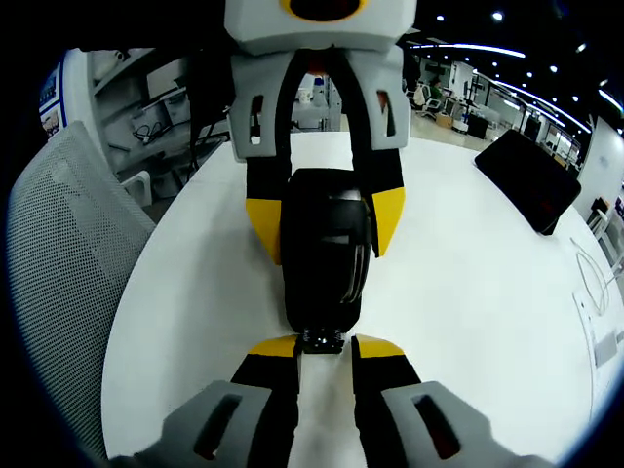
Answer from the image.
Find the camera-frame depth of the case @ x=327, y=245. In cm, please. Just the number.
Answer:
8.8
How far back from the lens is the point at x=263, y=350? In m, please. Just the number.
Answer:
0.084
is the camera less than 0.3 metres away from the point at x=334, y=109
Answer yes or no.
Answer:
no
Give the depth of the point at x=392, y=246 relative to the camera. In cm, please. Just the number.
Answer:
18.3
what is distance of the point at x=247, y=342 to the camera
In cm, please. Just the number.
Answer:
12.3
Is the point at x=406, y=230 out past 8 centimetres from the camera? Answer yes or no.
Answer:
yes
